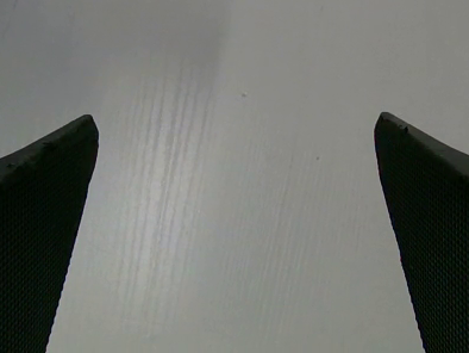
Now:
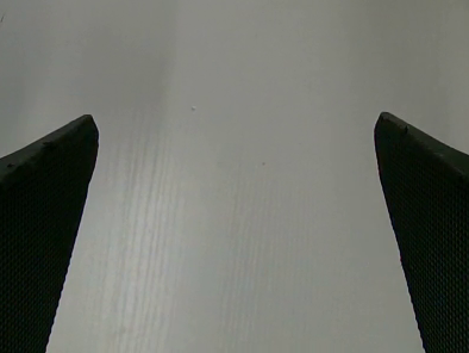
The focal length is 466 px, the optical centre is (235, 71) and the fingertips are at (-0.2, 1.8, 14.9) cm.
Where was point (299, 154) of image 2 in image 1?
[357, 147]
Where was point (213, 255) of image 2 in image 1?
[255, 255]
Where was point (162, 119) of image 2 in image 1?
[208, 102]
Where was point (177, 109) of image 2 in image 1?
[226, 90]
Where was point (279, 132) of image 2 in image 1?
[337, 122]
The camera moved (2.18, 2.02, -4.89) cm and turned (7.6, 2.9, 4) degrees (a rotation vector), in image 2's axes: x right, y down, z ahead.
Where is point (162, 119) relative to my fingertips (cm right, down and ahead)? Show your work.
Same point in image 1: (208, 102)
Lens distortion: small
With the camera's turn undone = (208, 102) rotated by (-7.6, -2.9, -4) degrees = (188, 168)
Shift in y = 168 - 119 = 49 px
Pixels from centre = 168 - 71 = 97 px
Depth = (focal length * move down - pixels from centre * move ahead) / shift = (466 * 2.02 - 97 * (-4.89)) / 49 = (941.32 - (-474.33)) / 49 = 1415.65 / 49 = 28.9 cm
Right of the camera = (x - centre x) * depth / focal length = (162 - 235) * 28.9 / 466 = -4.5 cm
Down from the camera = (y - centre y) * depth / focal length = (119 - 71) * 28.9 / 466 = 3.0 cm
Offset = (right, down, depth) - fingertips = (-4.5, 3.0, 28.9) - (-0.2, 1.8, 14.9) = (-4.3, 1.2, 14.0) cm
Between the fingers? no
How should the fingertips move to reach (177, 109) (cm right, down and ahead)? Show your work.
Same point in image 1: (226, 90)
Lens distortion: small
With the camera's turn undone = (226, 90) rotated by (-7.6, -2.9, -4) degrees = (206, 154)
Shift in y = 154 - 109 = 45 px
Pixels from centre = 154 - 71 = 83 px
Depth = (focal length * move down - pixels from centre * move ahead) / shift = (466 * 2.02 - 83 * (-4.89)) / 45 = (941.32 - (-405.87)) / 45 = 1347.19 / 45 = 29.9 cm
Right of the camera = (x - centre x) * depth / focal length = (177 - 235) * 29.9 / 466 = -3.7 cm
Down from the camera = (y - centre y) * depth / focal length = (109 - 71) * 29.9 / 466 = 2.4 cm
Offset = (right, down, depth) - fingertips = (-3.7, 2.4, 29.9) - (-0.2, 1.8, 14.9) = (-3.5, 0.6, 15.0) cm
Between the fingers? no
